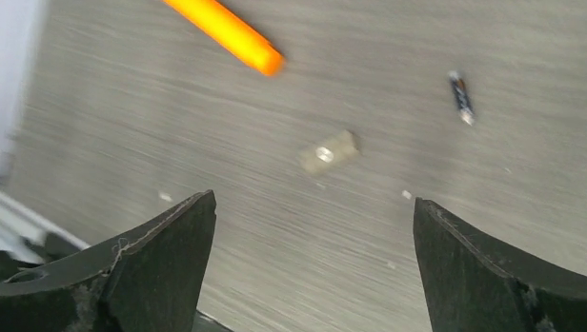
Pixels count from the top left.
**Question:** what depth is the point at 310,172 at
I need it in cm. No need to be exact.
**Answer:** Roughly 39 centimeters.

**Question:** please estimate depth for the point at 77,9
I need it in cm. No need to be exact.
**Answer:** Roughly 57 centimeters.

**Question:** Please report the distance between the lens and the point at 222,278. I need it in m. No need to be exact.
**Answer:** Roughly 0.44 meters.

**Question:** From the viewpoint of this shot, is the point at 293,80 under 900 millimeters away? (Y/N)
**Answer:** Y.

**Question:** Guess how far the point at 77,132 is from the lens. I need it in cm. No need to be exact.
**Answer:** Roughly 56 centimeters.

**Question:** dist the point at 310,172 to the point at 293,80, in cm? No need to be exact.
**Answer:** Roughly 9 centimeters.

